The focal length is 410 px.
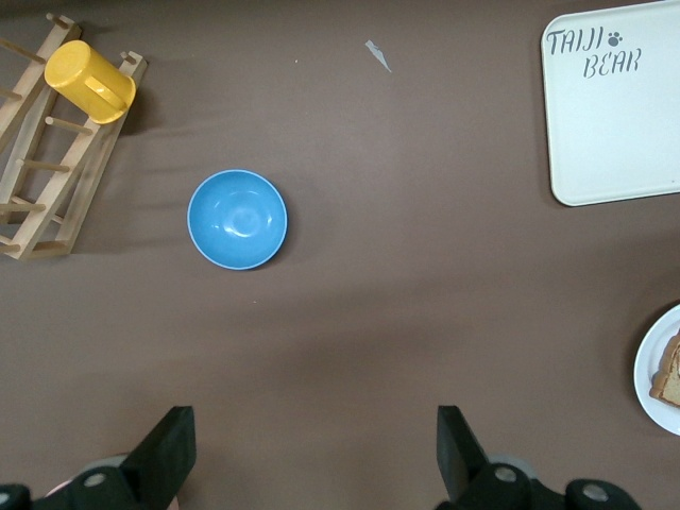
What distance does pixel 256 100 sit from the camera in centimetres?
58.0

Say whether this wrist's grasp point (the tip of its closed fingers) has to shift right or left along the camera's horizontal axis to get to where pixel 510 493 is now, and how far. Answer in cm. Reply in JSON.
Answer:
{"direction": "right", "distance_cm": 5.0}

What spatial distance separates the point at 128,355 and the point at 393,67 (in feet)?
1.893

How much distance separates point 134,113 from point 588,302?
72.1 centimetres

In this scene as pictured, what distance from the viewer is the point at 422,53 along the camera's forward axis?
0.575 meters

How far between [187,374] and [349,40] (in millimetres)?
542

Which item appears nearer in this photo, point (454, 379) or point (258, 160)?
point (258, 160)

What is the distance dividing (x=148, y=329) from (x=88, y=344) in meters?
0.095

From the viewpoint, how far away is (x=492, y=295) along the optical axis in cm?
61.4

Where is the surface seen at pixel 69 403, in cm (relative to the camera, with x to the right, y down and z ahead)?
(-42.2, 22.1, 62.9)

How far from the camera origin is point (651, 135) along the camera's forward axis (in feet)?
1.932

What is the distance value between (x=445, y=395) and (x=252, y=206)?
406 millimetres

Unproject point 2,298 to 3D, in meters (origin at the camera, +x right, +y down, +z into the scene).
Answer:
(-0.509, 0.057, 0.610)

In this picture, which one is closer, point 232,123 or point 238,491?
point 232,123

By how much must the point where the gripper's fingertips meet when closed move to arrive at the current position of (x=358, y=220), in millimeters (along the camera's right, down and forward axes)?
(32, -120, 436)

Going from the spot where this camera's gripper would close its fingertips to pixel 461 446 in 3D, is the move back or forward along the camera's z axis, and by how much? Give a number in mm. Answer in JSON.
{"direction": "back", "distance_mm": 45}

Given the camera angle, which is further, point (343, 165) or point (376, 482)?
point (376, 482)

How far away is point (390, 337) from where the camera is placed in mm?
619

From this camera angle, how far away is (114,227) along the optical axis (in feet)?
1.965

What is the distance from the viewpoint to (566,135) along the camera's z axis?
58.8cm

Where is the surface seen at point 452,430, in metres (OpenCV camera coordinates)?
(0.034, 0.054, 0.129)

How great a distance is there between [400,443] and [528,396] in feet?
0.694

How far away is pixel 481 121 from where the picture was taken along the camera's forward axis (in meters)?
0.586

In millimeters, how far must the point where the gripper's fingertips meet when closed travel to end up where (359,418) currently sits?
504

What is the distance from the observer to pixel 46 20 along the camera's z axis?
56.6 centimetres
